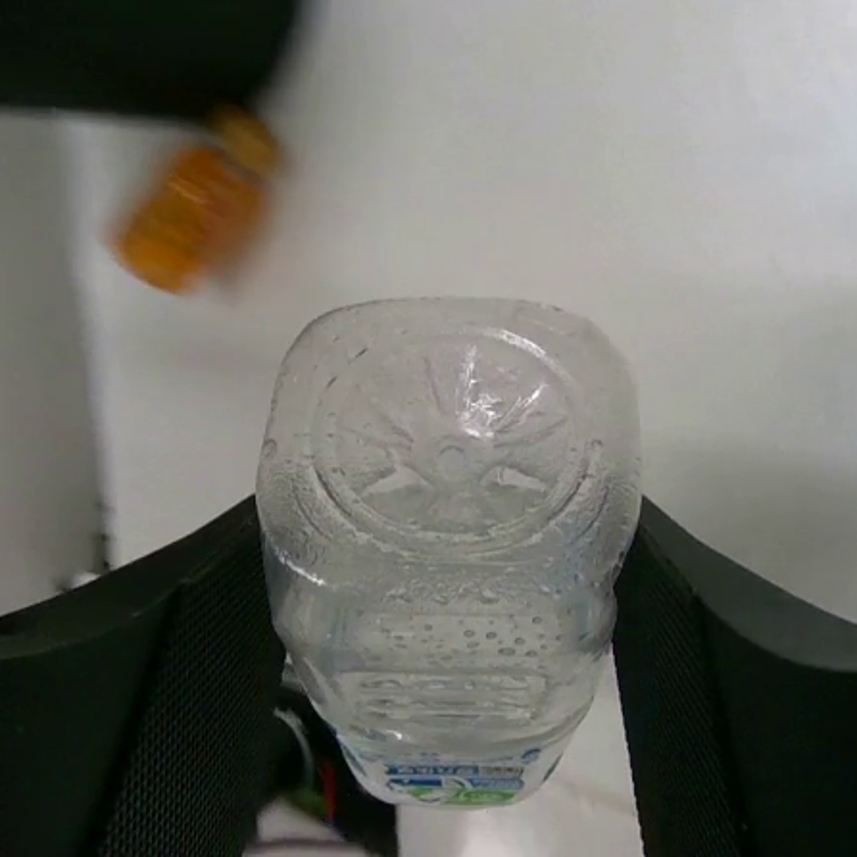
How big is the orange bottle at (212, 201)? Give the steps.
Physical size ≈ 12.3 cm
Opposite edges: (150, 283), (268, 129)
Apparent size = √((268 − 150)² + (283 − 129)²) = 194 px
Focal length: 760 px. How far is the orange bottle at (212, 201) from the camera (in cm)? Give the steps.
Depth = focal length × physical size ÷ apparent size = 760 × 12.3 ÷ 194 = 48.2 cm
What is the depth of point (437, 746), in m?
0.142
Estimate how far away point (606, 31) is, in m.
0.357
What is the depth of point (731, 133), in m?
0.332
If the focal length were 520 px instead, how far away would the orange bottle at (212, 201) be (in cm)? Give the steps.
Depth = focal length × physical size ÷ apparent size = 520 × 12.3 ÷ 194 = 33.0 cm
